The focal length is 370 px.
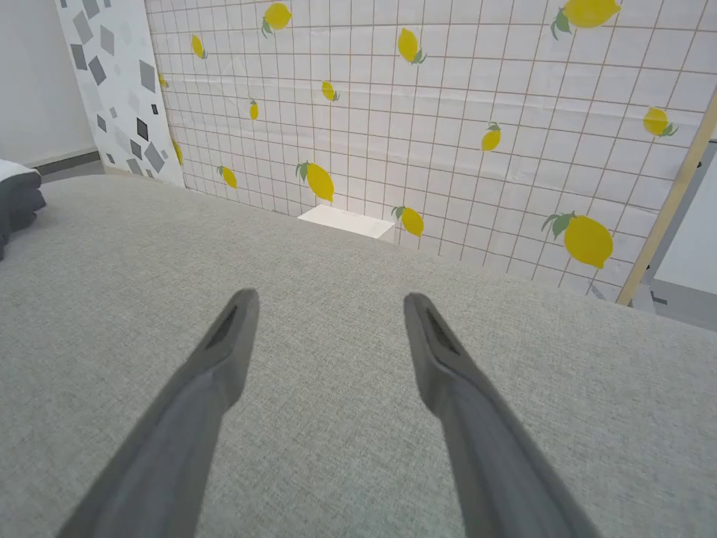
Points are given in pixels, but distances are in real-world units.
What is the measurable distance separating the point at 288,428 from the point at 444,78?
27.52 inches

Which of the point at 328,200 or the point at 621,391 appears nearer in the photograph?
the point at 621,391

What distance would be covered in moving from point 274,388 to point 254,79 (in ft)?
2.98

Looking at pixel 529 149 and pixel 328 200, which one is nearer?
pixel 529 149

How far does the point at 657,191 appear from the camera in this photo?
0.62 m

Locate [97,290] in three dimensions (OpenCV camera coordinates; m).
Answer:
(-0.184, 0.015, 0.238)

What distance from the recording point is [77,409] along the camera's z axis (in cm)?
15.9

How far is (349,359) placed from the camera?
19.8cm

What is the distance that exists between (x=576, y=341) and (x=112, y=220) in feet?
1.34

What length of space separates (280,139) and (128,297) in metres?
0.78

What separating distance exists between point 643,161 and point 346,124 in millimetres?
538

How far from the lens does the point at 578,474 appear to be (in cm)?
15.3

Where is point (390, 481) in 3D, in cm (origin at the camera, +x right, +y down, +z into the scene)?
(1.2, 8.3, 14.5)

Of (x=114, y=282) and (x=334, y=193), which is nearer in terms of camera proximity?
(x=114, y=282)

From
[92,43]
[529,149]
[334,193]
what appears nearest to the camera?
[529,149]

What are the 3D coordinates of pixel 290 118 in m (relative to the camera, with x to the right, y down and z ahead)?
(-0.168, -0.370, 0.884)

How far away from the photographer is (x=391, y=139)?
78.9cm

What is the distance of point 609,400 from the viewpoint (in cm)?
18.9

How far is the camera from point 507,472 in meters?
0.06

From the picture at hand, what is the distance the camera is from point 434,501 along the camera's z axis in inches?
5.49

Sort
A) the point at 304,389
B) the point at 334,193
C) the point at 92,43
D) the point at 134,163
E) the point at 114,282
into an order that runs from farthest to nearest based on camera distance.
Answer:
the point at 134,163 → the point at 92,43 → the point at 334,193 → the point at 114,282 → the point at 304,389

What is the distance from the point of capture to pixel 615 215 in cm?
65.9

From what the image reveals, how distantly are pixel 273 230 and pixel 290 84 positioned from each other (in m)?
0.64
